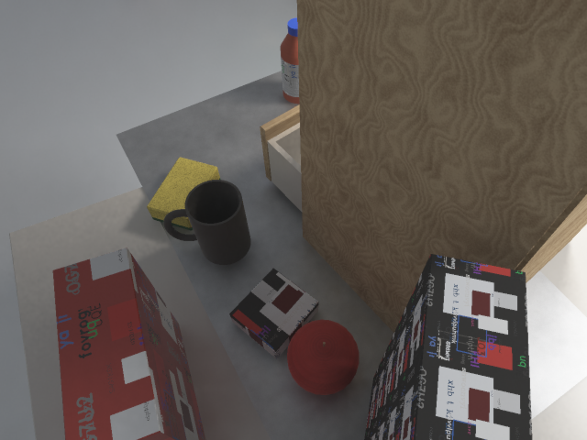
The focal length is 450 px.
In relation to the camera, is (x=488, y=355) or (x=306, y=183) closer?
(x=488, y=355)

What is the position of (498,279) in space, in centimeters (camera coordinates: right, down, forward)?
(12.5, 3.6, 26.7)

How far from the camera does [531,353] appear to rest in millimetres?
541

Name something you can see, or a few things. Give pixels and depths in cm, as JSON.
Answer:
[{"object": "mug", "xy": [213, 209], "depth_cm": 62.4}, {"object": "box", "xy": [274, 312], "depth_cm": 55.1}, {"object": "sponge", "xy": [180, 189], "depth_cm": 65.8}]

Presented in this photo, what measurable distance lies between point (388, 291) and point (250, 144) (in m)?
0.367

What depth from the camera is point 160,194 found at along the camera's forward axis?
0.654 m

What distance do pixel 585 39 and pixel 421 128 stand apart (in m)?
0.126

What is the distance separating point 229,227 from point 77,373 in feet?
0.808

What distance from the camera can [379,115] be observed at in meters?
0.343

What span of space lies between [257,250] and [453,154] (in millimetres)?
382

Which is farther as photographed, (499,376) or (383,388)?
(383,388)

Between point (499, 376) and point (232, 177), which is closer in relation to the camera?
point (499, 376)

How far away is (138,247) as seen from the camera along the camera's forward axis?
64.7cm

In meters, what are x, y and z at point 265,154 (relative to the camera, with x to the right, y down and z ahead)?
(-0.040, -0.094, 0.640)

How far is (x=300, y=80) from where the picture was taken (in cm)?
41.1

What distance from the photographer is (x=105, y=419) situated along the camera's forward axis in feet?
1.096

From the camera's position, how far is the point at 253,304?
0.557 m

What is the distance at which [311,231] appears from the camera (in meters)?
0.604
